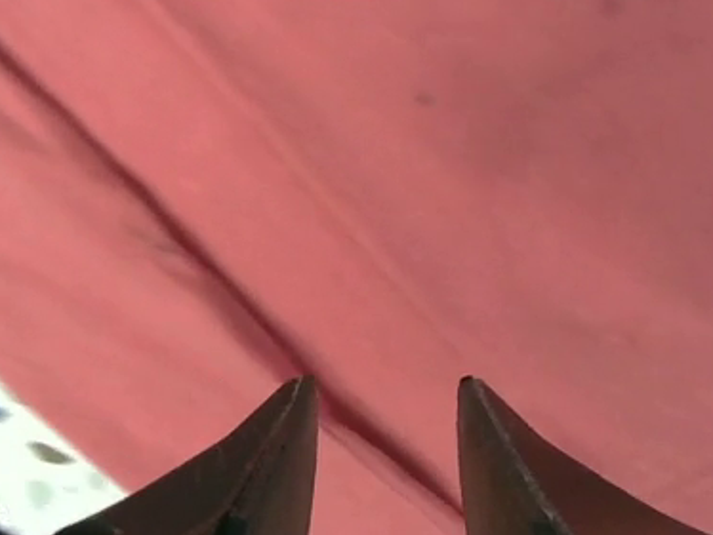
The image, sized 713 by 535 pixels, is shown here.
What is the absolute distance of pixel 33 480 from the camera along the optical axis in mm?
331

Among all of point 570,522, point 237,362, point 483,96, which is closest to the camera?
point 570,522

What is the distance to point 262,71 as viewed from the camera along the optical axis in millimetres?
209

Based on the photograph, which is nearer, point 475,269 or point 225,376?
point 475,269

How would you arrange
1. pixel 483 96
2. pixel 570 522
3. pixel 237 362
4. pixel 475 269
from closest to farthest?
pixel 570 522, pixel 483 96, pixel 475 269, pixel 237 362

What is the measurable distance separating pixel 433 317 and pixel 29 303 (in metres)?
0.152

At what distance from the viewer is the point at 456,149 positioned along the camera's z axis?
0.201 metres

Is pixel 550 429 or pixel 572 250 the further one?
pixel 550 429

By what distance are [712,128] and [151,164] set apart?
0.520ft

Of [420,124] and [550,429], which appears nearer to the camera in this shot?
[420,124]

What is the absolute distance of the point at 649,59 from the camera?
17.6 centimetres

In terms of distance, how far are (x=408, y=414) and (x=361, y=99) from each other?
4.11 inches

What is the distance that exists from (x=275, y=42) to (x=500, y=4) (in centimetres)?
6.0

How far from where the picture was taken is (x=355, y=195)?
0.217m

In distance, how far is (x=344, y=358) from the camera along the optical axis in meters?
0.245

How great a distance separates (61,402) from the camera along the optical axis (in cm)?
29.9

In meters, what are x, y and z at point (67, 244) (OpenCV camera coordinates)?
(-0.098, -0.007, 0.259)

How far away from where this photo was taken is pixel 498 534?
0.090 metres

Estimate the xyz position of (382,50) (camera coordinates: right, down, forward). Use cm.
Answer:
(0.7, -5.6, 19.5)

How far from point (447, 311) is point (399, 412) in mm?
44

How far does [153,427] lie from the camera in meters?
0.290

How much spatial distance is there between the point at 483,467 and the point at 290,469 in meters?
0.028

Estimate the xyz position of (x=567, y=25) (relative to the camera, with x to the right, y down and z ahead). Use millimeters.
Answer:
(50, -57, 179)
